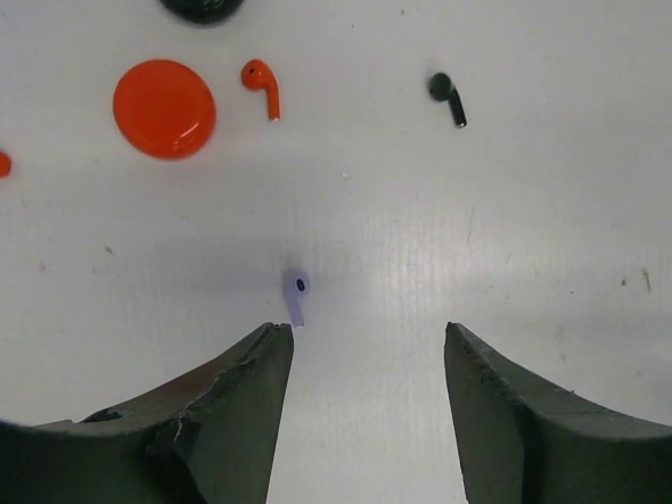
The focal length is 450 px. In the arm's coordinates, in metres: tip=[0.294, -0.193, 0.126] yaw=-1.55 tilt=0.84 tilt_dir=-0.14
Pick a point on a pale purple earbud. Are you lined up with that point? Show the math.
Pale purple earbud: at (297, 284)
Where the gripper would land, going straight down: (336, 300)
Offset right in the image ≈ -0.022 m
Offset up in the image ≈ 0.009 m
Image right, in the arm's axes = (cos(yaw), sin(yaw)) = (cos(-1.55), sin(-1.55)) = (0.021, -1.000)
Image up, in the arm's axes = (-sin(yaw), cos(yaw)) = (1.000, 0.021)
Move = offset right × image right + offset up × image up = -0.022 × (0.021, -1.000) + 0.009 × (1.000, 0.021) = (0.009, 0.022) m
New position = tip + move = (0.294, -0.193) + (0.009, 0.022) = (0.303, -0.171) m
Distance to move = √(0.009² + 0.022²) = 0.024 m
Lined up (within 0.02 m)? 0.024 ≥ 0.02, so no
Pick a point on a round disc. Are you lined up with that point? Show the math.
Round disc: at (163, 101)
Where the gripper would land, going straight down: (336, 300)
Offset right in the image ≈ -0.088 m
Offset up in the image ≈ 0.102 m
Image right, in the arm's axes = (cos(yaw), sin(yaw)) = (cos(-1.55), sin(-1.55)) = (0.021, -1.000)
Image up, in the arm's axes = (-sin(yaw), cos(yaw)) = (1.000, 0.021)
Move = offset right × image right + offset up × image up = -0.088 × (0.021, -1.000) + 0.102 × (1.000, 0.021) = (0.100, 0.090) m
New position = tip + move = (0.294, -0.193) + (0.100, 0.090) = (0.394, -0.103) m
Distance to move = √(0.100² + 0.090²) = 0.135 m
Lined up (within 0.02 m)? 0.135 ≥ 0.02, so no
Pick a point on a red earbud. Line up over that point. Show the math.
Red earbud: at (256, 76)
Where the gripper would land, going straight down: (336, 300)
Offset right in the image ≈ -0.043 m
Offset up in the image ≈ 0.120 m
Image right, in the arm's axes = (cos(yaw), sin(yaw)) = (cos(-1.55), sin(-1.55)) = (0.021, -1.000)
Image up, in the arm's axes = (-sin(yaw), cos(yaw)) = (1.000, 0.021)
Move = offset right × image right + offset up × image up = -0.043 × (0.021, -1.000) + 0.120 × (1.000, 0.021) = (0.119, 0.046) m
New position = tip + move = (0.294, -0.193) + (0.119, 0.046) = (0.413, -0.147) m
Distance to move = √(0.119² + 0.046²) = 0.128 m
Lined up before moving (within 0.02 m)? 0.128 ≥ 0.02, so no
